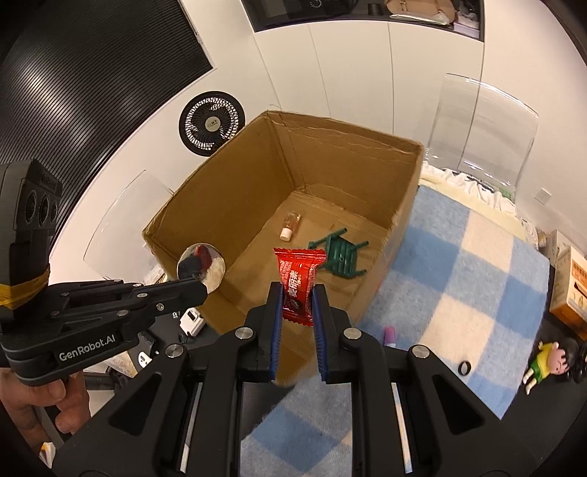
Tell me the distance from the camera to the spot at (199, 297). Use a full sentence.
The camera is separated from the spot at (199, 297) by 14.5 cm.

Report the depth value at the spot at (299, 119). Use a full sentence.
Measured from the camera, the spot at (299, 119) is 32.9 cm away.

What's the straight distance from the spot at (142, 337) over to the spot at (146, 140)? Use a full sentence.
A string stretched from the spot at (142, 337) to the spot at (146, 140) would measure 97.5 cm.

